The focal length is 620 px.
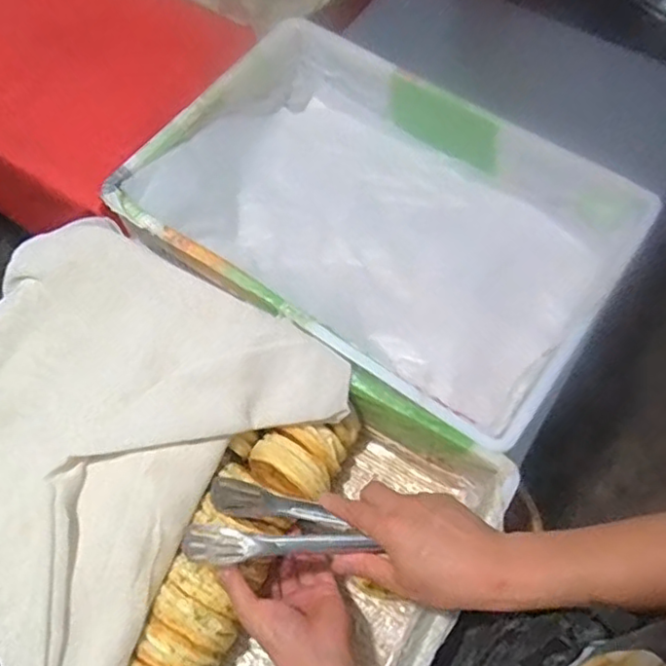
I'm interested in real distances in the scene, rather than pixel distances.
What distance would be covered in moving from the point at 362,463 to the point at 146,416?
0.863 ft

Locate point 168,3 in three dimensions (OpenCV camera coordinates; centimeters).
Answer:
(-34.1, -68.4, 130.1)

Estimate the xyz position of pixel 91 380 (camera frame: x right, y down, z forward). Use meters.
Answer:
(-0.271, 0.053, 0.692)

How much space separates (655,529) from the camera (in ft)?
1.490

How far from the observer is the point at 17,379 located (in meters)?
0.695

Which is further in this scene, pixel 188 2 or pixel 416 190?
pixel 188 2

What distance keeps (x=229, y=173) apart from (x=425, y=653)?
0.677m

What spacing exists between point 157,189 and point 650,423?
1.508m

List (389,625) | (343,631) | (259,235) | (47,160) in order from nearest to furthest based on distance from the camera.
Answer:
(343,631) < (389,625) < (259,235) < (47,160)

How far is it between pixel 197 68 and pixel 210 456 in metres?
0.896

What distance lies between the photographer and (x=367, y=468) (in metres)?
0.753

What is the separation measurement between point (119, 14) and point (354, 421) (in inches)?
42.28

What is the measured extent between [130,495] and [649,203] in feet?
2.296

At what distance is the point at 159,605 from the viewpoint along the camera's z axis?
0.601m

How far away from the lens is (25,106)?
118.6 cm

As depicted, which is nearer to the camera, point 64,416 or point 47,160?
point 64,416

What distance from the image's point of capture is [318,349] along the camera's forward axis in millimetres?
692

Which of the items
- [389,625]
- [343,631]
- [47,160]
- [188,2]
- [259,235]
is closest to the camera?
[343,631]

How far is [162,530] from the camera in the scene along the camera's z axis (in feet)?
2.020

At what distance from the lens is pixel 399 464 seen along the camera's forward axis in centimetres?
74.9

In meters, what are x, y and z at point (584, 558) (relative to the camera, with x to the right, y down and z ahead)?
(0.188, 0.169, 0.463)

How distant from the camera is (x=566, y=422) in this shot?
1814 millimetres

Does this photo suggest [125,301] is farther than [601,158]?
No
